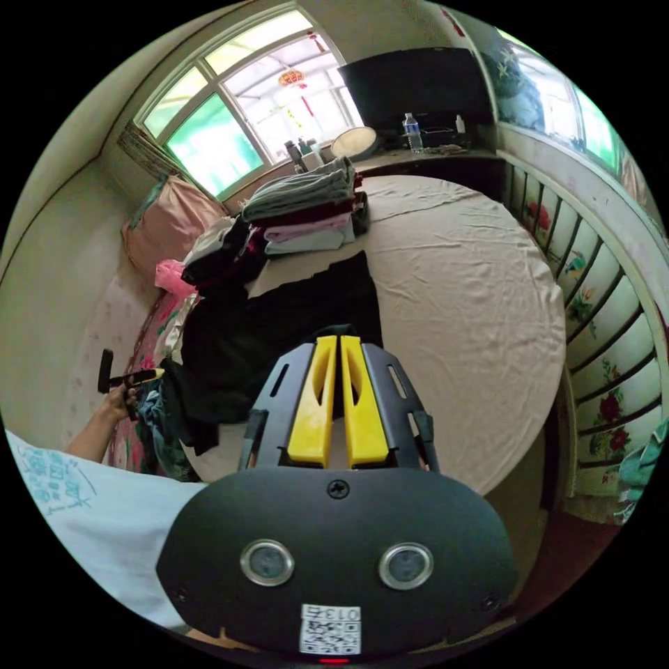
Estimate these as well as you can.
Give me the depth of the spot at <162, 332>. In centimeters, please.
126.3 centimeters
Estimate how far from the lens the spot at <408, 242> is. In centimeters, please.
49.6 centimeters
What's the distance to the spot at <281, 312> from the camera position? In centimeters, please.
52.4 centimeters
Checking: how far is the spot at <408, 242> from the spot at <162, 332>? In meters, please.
1.843 meters
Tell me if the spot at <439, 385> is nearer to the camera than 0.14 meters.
no
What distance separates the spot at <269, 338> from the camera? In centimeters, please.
49.4 centimeters
